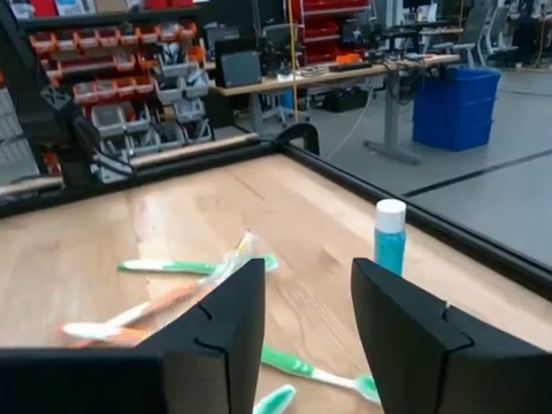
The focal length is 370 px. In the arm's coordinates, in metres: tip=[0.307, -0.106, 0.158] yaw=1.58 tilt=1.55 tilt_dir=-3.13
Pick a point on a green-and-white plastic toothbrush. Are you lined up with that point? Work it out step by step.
Green-and-white plastic toothbrush: pixel (140, 265)
Spot straight below the gripper: below the image
Gap right in the image ≈ -0.173 m
Gap up in the image ≈ 0.265 m
Image right, in the arm's axes = (cos(yaw), sin(yaw)) = (cos(1.58), sin(1.58)) = (-0.009, 1.000)
Image up, in the arm's axes = (-sin(yaw), cos(yaw)) = (-1.000, -0.009)
Move = gap right × image right + gap up × image up = -0.173 × (-0.009, 1.000) + 0.265 × (-1.000, -0.009) = (-0.263, -0.175) m
Goal = tip + move = (0.307, -0.106) + (-0.263, -0.175) = (0.044, -0.281) m
Distance to move = √((-0.263)² + (-0.175)²) = 0.316 m
Lined up (within 0.02 m)? 0.316 ≥ 0.02, so no
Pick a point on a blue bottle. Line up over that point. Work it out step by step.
Blue bottle: pixel (391, 207)
Spot straight below the gripper: below the image
Gap right in the image ≈ 0.078 m
Gap up in the image ≈ 0.182 m
Image right, in the arm's axes = (cos(yaw), sin(yaw)) = (cos(1.58), sin(1.58)) = (-0.009, 1.000)
Image up, in the arm's axes = (-sin(yaw), cos(yaw)) = (-1.000, -0.009)
Move = gap right × image right + gap up × image up = 0.078 × (-0.009, 1.000) + 0.182 × (-1.000, -0.009) = (-0.183, 0.076) m
Goal = tip + move = (0.307, -0.106) + (-0.183, 0.076) = (0.124, -0.030) m
Distance to move = √((-0.183)² + 0.076²) = 0.198 m
Already lined up (within 0.02 m)? 0.198 ≥ 0.02, so no
